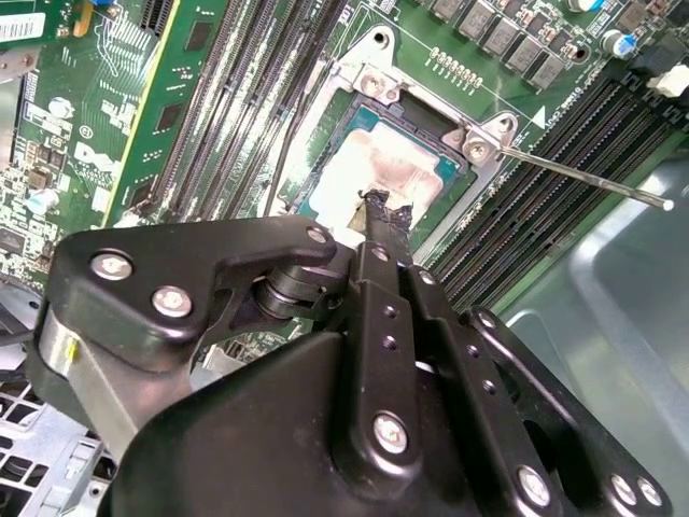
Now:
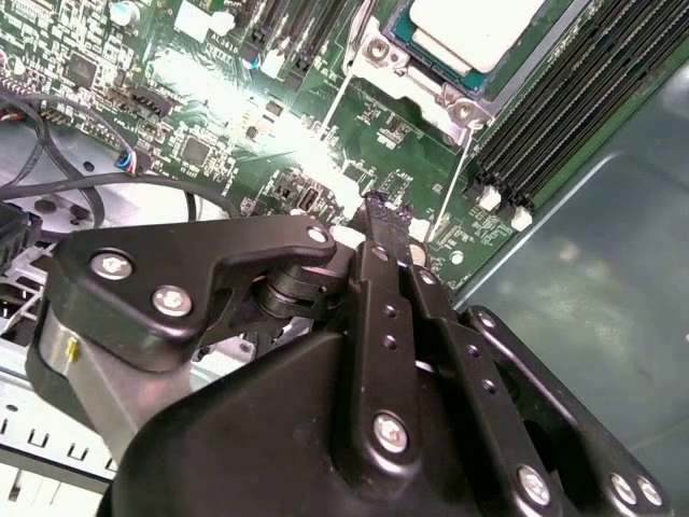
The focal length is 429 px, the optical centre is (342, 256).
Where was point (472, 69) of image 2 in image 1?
hidden
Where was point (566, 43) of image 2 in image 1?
[470, 218]
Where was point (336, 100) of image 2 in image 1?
hidden
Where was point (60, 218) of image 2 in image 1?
[12, 346]
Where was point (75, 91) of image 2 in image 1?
[8, 257]
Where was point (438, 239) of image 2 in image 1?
hidden
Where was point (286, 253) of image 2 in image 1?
on the gripper
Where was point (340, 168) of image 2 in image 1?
hidden
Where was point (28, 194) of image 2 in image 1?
out of view
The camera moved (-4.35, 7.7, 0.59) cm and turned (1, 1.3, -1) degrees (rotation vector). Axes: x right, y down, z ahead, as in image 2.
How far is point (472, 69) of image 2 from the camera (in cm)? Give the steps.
Match in image 1: hidden, so can't triangulate
Depth by eye: about 17.9 cm
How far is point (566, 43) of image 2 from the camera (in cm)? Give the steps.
Match in image 1: (470, 218)
Lens distortion: small
Corrected for the turn = (470, 218) rotated by (-1, -1.3, 1) degrees = (460, 228)
Parallax in y = 228 - 43 = 185 px
Pixels from centre = 228 - 256 = -28 px
Depth = (focal length * move down - pixels from centre * move ahead) / parallax = (429 * 7.7 - (-28) * 0.59) / 185 = (3303.3 - (-16.52)) / 185 = 3319.82 / 185 = 17.9 cm
